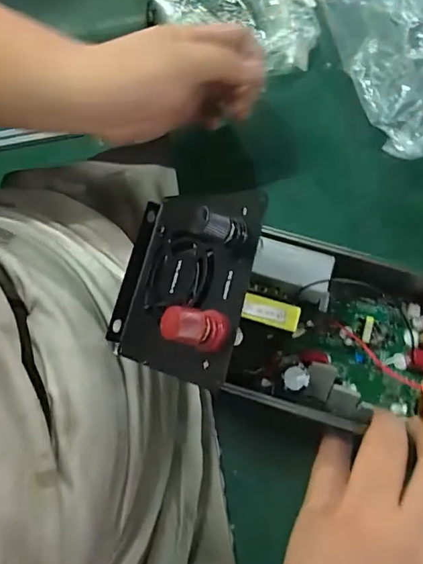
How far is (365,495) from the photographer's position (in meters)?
0.222

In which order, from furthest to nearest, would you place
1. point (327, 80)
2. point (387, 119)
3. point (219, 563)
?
1. point (219, 563)
2. point (327, 80)
3. point (387, 119)

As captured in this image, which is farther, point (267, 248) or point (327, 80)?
point (327, 80)

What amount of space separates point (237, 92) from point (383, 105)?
0.112m

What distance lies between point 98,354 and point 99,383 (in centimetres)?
2.0

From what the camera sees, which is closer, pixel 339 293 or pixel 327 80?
pixel 339 293

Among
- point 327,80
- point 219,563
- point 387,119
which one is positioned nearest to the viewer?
point 387,119

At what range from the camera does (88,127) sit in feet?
0.938

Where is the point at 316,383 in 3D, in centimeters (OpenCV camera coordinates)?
(7.0, 6.4, 29.3)

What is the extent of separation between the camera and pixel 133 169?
515mm

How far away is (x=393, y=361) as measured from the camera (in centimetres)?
30.4

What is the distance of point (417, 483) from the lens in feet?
0.699

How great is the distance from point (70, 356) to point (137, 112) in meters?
0.162

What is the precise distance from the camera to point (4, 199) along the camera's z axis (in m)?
0.496

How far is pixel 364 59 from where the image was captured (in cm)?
34.0

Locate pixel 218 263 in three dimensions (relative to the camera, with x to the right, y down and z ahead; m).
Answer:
(0.005, -0.011, 0.222)

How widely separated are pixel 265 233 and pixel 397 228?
0.130 meters

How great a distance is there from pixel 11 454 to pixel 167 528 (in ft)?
0.621

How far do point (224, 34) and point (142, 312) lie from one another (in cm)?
18.2

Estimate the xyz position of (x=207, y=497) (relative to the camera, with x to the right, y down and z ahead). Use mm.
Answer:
(0, 188, 425)

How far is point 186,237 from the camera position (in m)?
0.255

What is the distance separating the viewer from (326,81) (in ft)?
1.183

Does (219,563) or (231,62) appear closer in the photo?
(231,62)
